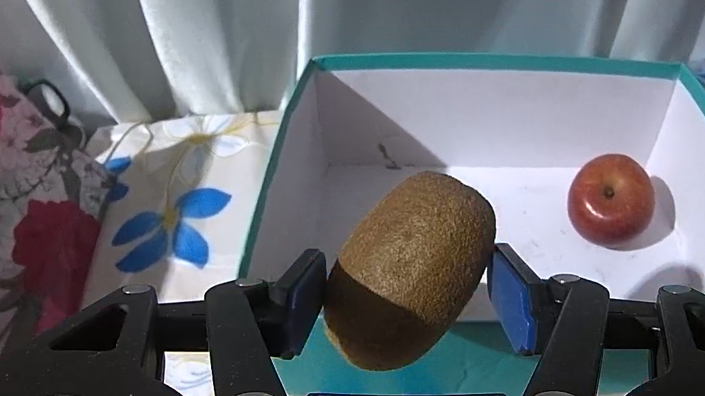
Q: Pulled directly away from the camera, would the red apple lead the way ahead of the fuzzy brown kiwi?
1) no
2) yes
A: 2
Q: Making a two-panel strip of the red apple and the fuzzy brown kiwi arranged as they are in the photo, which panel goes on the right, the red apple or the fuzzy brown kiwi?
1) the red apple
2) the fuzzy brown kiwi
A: 1
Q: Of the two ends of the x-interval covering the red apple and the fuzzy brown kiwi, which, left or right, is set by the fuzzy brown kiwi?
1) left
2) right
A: 1
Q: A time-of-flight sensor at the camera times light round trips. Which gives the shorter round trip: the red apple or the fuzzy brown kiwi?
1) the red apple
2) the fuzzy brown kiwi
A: 2
